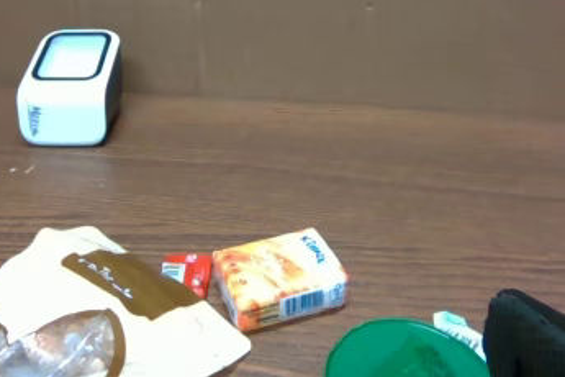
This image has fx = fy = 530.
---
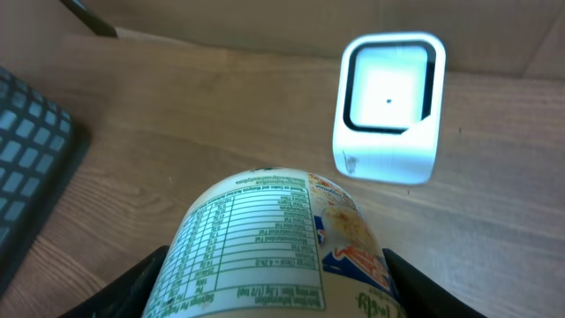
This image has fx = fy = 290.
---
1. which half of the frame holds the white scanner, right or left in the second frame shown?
right
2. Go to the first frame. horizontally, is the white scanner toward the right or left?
left
